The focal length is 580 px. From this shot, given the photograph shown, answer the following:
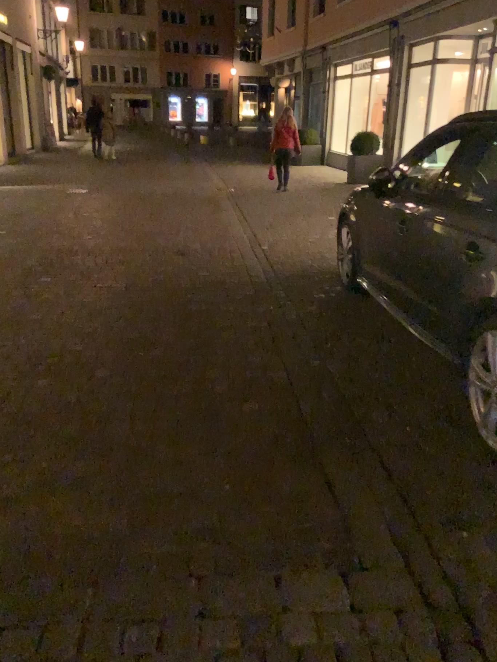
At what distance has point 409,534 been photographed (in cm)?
203

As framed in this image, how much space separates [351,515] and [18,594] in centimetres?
112

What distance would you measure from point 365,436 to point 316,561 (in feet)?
2.82

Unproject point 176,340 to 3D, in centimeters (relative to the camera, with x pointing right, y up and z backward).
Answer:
(-46, -6, -374)

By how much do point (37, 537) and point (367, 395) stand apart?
68.6 inches

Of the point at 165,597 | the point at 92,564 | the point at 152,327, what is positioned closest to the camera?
the point at 165,597

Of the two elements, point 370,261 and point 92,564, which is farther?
point 370,261

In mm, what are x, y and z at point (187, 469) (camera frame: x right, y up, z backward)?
(-245, -558, -2369)

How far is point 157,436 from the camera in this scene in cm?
261

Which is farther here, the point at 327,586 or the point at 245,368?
the point at 245,368

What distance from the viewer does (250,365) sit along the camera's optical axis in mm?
3404

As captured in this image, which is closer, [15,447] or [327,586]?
[327,586]

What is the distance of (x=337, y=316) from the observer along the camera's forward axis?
4252mm

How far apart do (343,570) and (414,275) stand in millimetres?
1841

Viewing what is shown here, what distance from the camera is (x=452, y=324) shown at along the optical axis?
2.77 metres

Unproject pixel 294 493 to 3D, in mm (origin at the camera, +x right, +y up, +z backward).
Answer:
(175, -622, -2242)

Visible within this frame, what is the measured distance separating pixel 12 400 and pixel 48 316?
4.39ft

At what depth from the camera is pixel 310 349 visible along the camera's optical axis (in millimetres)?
3659

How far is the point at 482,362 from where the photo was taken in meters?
2.56

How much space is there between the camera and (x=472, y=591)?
5.88 feet

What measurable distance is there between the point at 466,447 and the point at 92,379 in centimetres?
191

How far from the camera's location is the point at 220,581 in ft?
5.89

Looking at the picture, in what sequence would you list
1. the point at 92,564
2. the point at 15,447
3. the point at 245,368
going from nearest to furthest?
the point at 92,564
the point at 15,447
the point at 245,368
